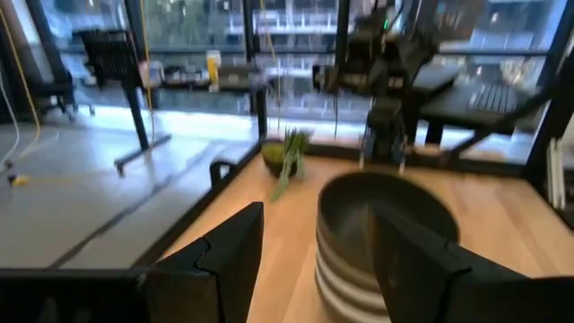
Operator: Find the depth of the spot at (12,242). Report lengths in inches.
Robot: That's 69.7 in.
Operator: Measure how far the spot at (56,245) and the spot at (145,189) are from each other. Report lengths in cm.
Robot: Somewhere around 69.0 cm.
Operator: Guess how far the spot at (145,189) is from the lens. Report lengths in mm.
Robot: I'd say 2312 mm.
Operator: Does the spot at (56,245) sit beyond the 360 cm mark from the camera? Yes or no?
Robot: No
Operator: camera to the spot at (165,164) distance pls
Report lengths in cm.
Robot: Maybe 270.0 cm.
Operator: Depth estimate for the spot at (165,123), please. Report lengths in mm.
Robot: The spot at (165,123) sits about 3691 mm away.
